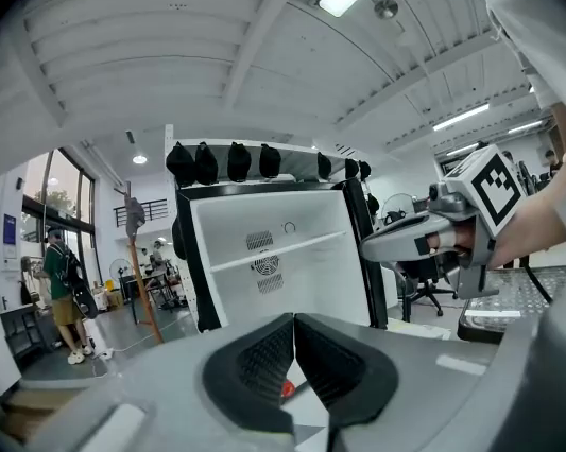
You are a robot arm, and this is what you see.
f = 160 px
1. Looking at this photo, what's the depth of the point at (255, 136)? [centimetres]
216.4 cm, roughly.
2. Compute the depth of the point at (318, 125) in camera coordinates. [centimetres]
243.0 cm.
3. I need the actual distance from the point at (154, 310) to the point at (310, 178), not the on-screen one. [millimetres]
That's roughly 3847 mm.
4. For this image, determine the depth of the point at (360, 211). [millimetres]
Close to 411 mm.
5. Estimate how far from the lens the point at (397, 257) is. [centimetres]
Somewhere near 15.0 cm.
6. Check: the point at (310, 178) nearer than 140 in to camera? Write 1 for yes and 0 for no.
1
